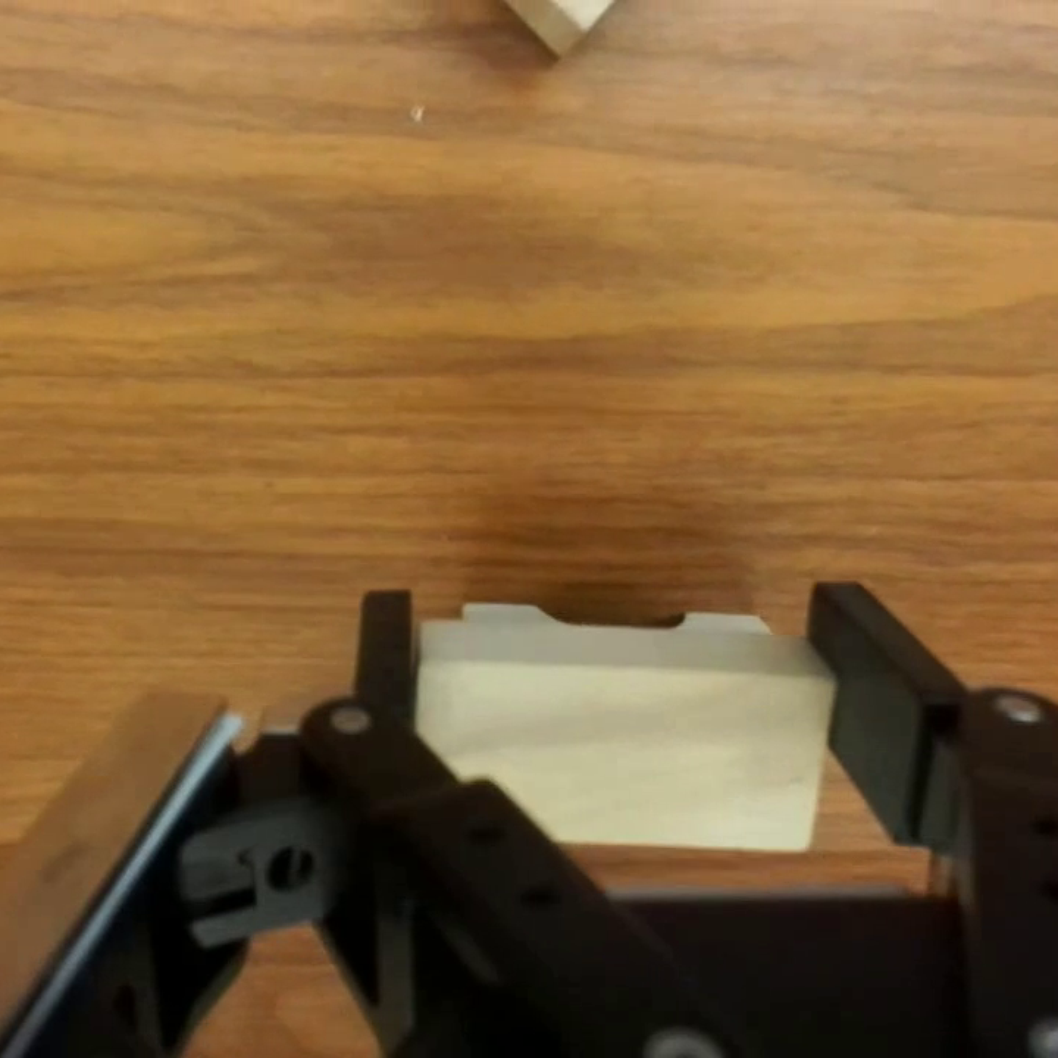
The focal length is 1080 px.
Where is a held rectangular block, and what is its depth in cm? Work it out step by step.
Location: (660, 751)
Opposite edges: (619, 843), (628, 626)
Apparent span = sqrt((628 - 619)^2 + (843 - 626)^2) = 217 px
Actual span: about 3.4 cm
Distance from the camera = focal length * actual span / apparent span = 1080 * 3.4 / 217 = 16.9 cm
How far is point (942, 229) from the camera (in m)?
0.208
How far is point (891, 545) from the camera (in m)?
0.226
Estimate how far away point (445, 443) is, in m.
0.220
